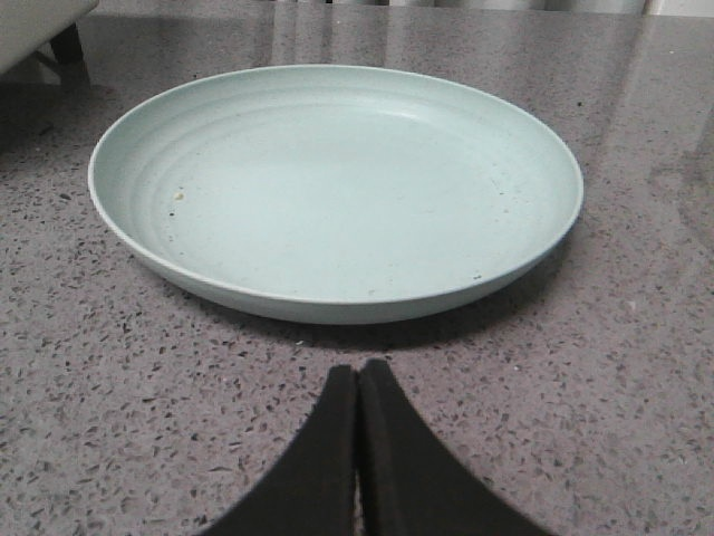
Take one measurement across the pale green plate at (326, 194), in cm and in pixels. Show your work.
Physical size ≈ 18.8 cm
Opposite edges: (92, 194), (582, 194)
Size in pixels = 582 - 92 = 490 px
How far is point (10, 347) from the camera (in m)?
0.179
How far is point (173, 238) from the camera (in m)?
0.224
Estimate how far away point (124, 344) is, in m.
0.182
